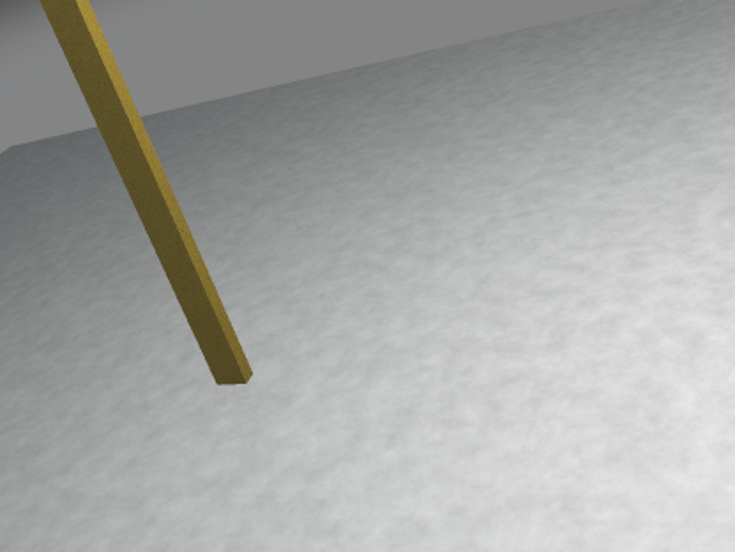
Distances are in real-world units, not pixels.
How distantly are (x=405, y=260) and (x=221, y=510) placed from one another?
3.416ft

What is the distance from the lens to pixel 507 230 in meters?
2.841

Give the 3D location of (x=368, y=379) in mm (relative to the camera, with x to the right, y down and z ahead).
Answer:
(1, 253, 2384)

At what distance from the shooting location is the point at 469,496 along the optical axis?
1909 mm

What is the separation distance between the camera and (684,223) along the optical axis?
8.387 feet

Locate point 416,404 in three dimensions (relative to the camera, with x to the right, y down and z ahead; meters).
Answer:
(0.110, 0.292, 2.231)

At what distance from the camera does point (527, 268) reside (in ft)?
8.580

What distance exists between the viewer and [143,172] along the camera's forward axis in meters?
2.281

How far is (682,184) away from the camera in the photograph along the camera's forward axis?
2746mm

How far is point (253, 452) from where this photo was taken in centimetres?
226.8

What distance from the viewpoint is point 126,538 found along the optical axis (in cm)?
213.1

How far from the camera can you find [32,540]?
223.6 cm

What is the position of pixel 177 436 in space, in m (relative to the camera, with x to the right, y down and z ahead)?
(-0.479, 0.403, 2.434)
